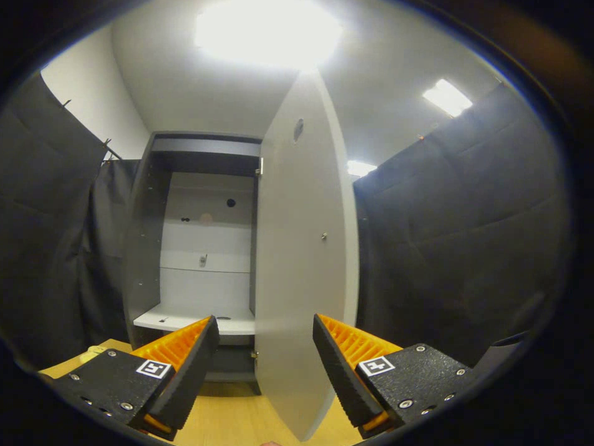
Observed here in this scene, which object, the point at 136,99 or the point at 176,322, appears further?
the point at 136,99

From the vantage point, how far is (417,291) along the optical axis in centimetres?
79.2

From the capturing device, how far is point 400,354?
0.225 feet

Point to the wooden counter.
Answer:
(232, 418)

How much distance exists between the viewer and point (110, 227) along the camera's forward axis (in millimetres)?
788

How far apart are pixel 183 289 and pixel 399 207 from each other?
43.28 inches

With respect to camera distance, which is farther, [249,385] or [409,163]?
[409,163]

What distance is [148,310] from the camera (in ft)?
1.504

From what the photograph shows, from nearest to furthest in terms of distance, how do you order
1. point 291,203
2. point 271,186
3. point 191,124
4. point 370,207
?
point 291,203 < point 271,186 < point 370,207 < point 191,124

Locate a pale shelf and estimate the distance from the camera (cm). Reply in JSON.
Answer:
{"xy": [185, 315], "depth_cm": 50.1}

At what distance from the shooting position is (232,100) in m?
1.731

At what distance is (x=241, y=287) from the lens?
716mm

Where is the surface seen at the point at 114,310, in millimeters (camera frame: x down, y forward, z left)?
(493, 611, 881)

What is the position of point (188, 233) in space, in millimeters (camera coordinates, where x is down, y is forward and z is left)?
(42, 700, 408)

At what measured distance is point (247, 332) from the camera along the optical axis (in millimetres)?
439

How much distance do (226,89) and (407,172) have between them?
1.833m

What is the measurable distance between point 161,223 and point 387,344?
799 millimetres

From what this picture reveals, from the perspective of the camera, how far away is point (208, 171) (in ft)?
2.440

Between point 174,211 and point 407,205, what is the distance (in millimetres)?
1077

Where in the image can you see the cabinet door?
(301, 261)
